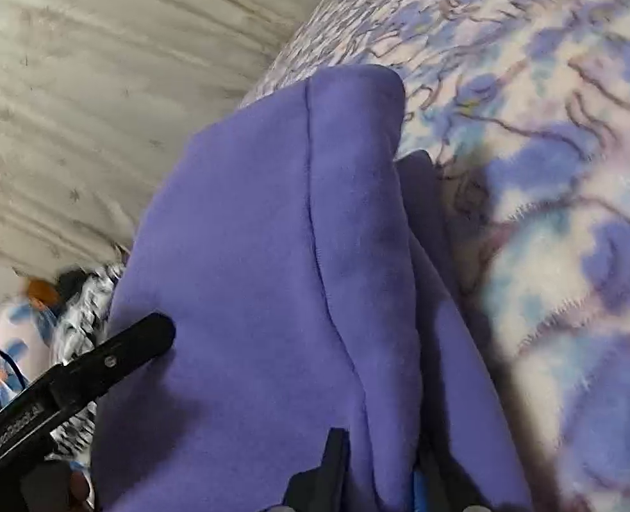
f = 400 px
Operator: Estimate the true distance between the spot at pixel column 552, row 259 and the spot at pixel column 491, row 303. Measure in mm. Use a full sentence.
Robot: The actual distance between the spot at pixel column 552, row 259 and the spot at pixel column 491, row 303 is close to 29 mm.
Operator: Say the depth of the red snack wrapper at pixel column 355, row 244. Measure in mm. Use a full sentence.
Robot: I'd need a view that shows the red snack wrapper, and this one doesn't.
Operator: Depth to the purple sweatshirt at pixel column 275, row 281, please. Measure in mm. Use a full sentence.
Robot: By my estimate, the purple sweatshirt at pixel column 275, row 281 is 145 mm from the camera.
